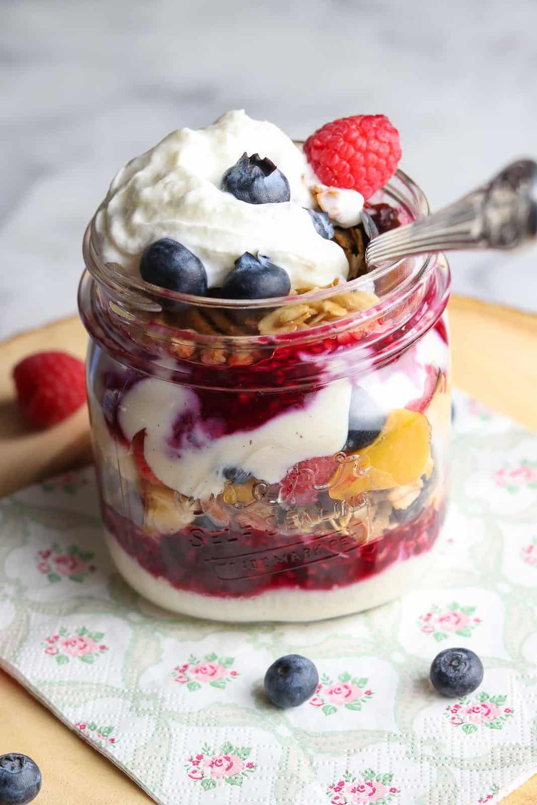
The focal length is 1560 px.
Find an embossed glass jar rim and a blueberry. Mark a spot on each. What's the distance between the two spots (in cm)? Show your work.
Embossed glass jar rim: pixel (380, 277), depth ≈ 37.1 cm
Blueberry: pixel (173, 269), depth ≈ 36.4 cm
Offset across the image ≈ 4.9 cm
Depth offset = 37.1 − 36.4 = 0.7 cm
Distance = √(offset across the image² + depth offset²) = √(4.9² + 0.7²) = 4.9 cm
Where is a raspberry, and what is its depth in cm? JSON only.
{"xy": [355, 153], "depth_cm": 38.8}
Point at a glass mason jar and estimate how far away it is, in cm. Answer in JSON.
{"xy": [272, 435], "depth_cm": 37.3}
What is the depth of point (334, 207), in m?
0.381
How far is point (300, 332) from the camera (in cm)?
36.3
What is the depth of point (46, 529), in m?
0.453
